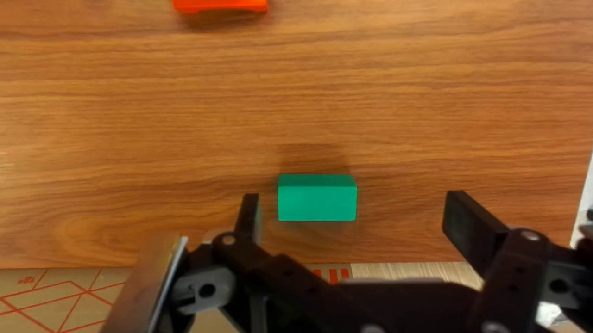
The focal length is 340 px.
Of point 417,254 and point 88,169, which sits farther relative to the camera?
point 417,254

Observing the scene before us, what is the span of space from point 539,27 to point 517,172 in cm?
11.3

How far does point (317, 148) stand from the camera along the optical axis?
280mm

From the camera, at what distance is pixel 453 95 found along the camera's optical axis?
266mm

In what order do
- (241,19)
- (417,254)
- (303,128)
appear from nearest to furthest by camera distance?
(241,19), (303,128), (417,254)

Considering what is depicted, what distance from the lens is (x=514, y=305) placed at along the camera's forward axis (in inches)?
3.13

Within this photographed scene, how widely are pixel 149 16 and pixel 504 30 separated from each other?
10.29 inches

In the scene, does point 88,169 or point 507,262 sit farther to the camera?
point 88,169

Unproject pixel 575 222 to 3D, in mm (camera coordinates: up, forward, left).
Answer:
(-49, 302, -247)

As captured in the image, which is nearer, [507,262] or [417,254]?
[507,262]

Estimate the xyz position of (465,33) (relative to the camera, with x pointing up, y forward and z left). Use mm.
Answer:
(99, 252, -125)

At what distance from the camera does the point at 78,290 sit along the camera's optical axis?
0.320 meters

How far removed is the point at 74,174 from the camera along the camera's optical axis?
288 millimetres

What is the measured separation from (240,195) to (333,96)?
0.376 ft

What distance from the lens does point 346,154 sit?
28.2 centimetres

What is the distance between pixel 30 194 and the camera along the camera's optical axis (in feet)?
0.966

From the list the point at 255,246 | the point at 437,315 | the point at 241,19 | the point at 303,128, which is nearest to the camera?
the point at 437,315

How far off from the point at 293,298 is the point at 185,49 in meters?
0.228

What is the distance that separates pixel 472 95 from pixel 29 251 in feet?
1.336

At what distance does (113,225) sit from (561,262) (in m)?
0.315

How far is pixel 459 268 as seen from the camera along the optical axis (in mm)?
313

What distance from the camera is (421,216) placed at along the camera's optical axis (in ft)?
0.980

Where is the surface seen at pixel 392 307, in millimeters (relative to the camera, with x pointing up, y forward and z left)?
(-36, 87, -24)
